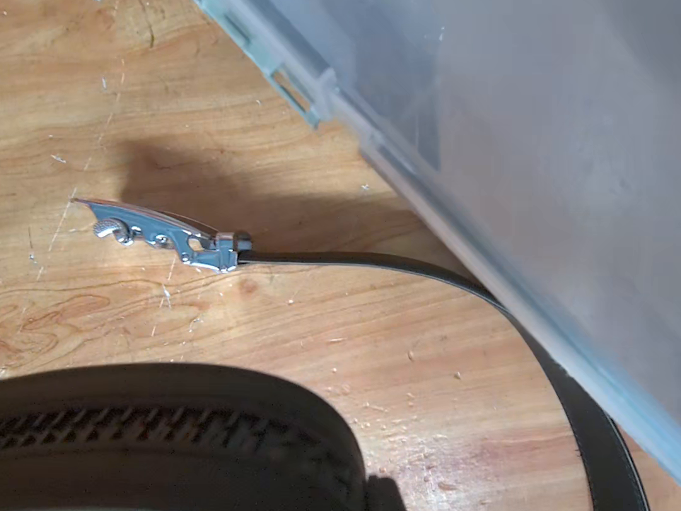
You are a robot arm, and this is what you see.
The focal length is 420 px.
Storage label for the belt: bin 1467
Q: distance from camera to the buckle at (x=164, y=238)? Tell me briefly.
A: The camera is 0.222 m from the buckle at (x=164, y=238).
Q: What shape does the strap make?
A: A curved arc
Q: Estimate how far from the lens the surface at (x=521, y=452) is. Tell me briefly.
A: About 0.232 m.
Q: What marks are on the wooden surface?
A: It has wood grain with pale scratches and small chips.
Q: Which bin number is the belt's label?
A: The belt's label says bin 1467.
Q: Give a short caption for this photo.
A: A dark belt with a shiny metal buckle lies on a worn wooden surface beside a translucent plastic container.
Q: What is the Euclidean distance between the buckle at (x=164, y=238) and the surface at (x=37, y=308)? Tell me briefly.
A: Somewhere around 0.096 m.
